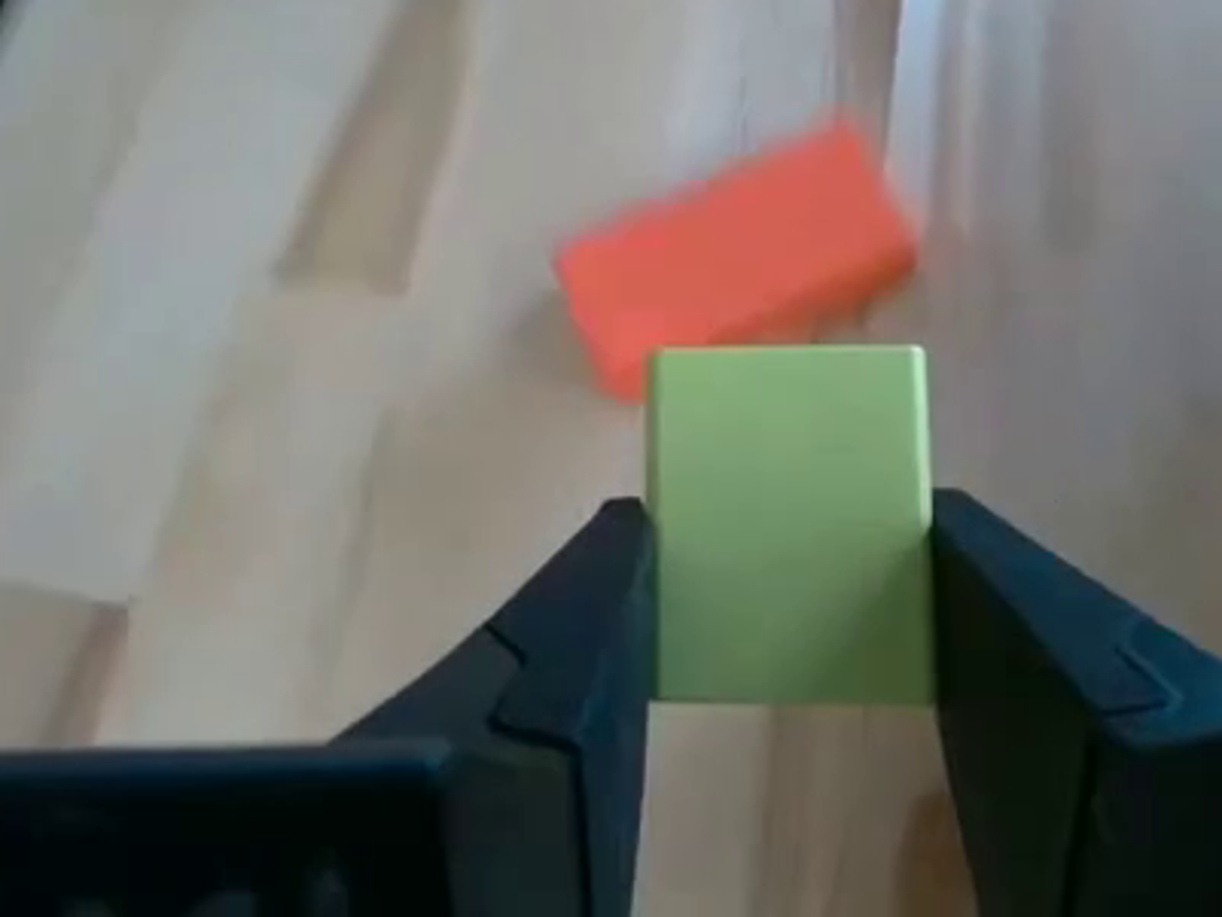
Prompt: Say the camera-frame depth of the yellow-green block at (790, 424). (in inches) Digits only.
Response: 4.1

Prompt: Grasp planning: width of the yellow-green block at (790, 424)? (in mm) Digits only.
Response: 27

